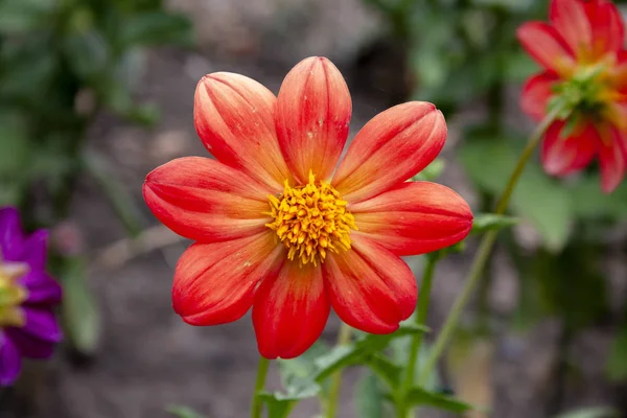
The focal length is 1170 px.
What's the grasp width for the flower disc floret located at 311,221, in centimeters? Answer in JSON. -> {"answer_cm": 2.1}
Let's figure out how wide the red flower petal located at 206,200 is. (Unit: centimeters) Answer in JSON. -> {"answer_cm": 2.0}
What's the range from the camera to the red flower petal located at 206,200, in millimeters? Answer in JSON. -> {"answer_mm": 286}
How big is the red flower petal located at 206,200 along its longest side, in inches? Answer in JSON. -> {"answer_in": 1.3}
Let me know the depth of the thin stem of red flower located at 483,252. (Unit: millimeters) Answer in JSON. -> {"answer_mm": 335}
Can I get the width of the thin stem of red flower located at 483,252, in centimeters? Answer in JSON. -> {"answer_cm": 0.4}
